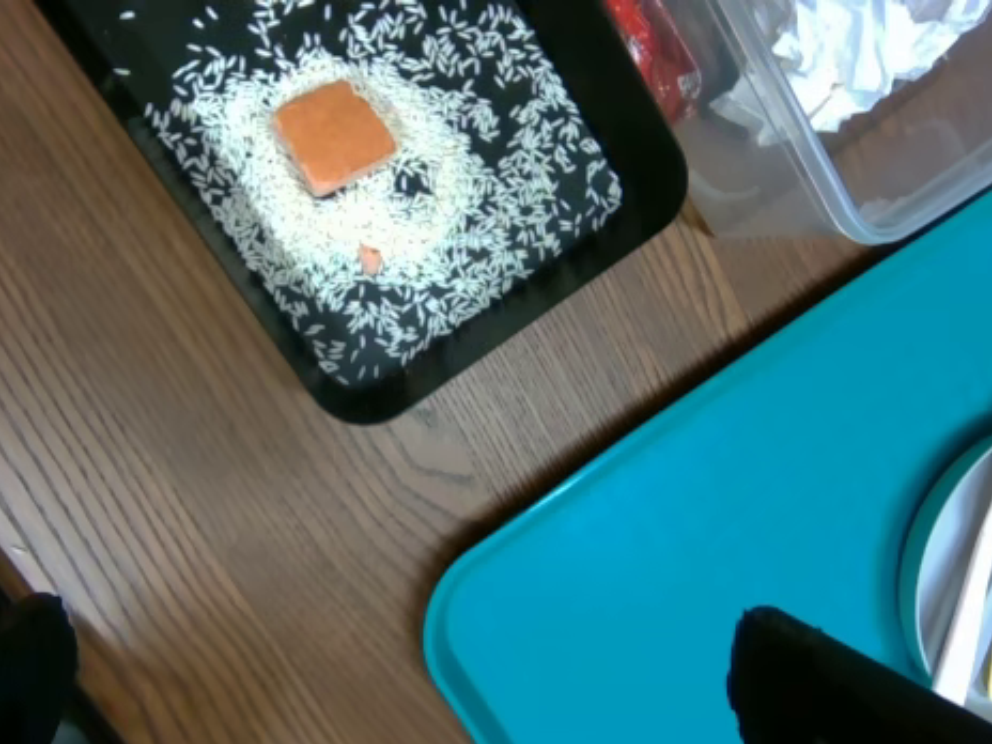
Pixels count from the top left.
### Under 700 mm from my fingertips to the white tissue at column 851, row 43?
Yes.

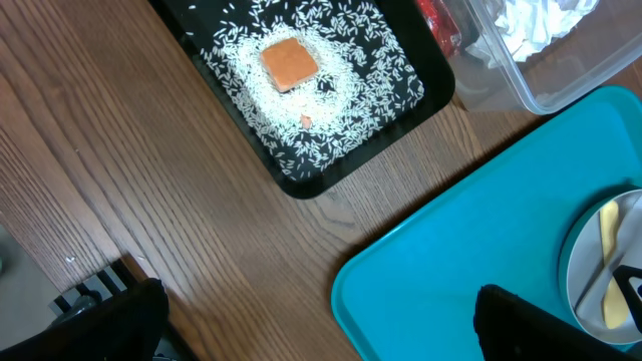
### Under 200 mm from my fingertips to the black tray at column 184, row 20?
No.

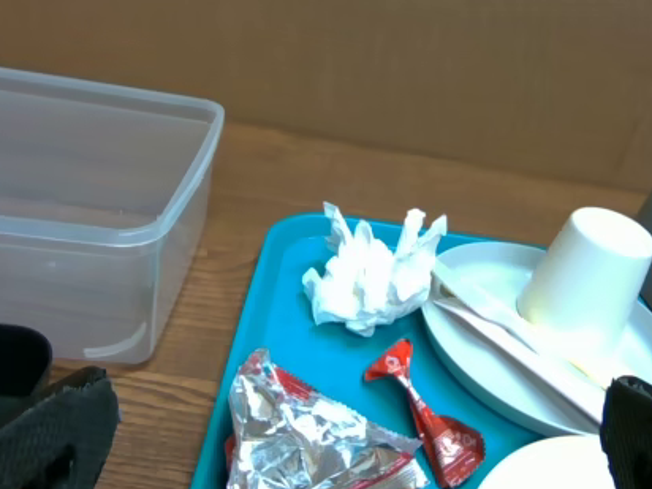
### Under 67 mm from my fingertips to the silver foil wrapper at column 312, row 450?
No.

